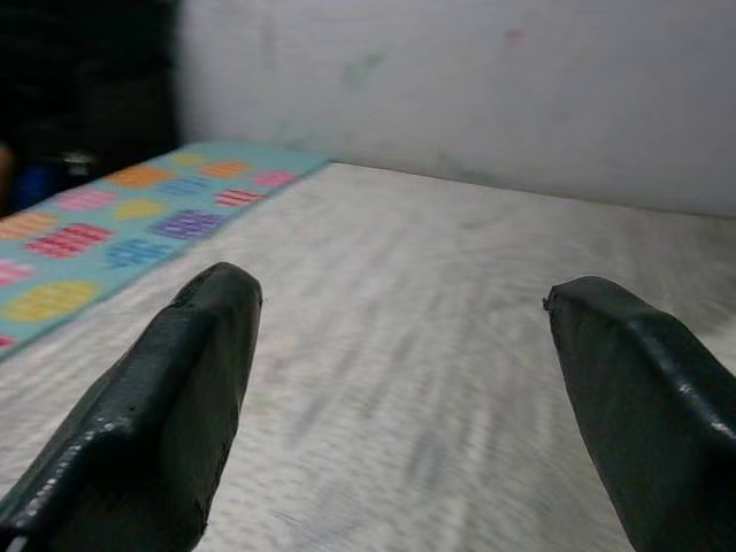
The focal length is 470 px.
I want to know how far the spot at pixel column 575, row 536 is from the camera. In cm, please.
Its depth is about 45.7 centimetres.
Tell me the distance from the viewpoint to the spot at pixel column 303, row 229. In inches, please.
Maybe 41.2 inches.
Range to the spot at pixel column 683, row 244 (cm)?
About 101.5 centimetres from the camera.
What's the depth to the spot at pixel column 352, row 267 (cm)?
90.5 centimetres, roughly.
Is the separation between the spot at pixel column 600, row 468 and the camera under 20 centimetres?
yes
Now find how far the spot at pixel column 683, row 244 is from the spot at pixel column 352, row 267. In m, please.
Roughly 0.728 metres in a straight line.
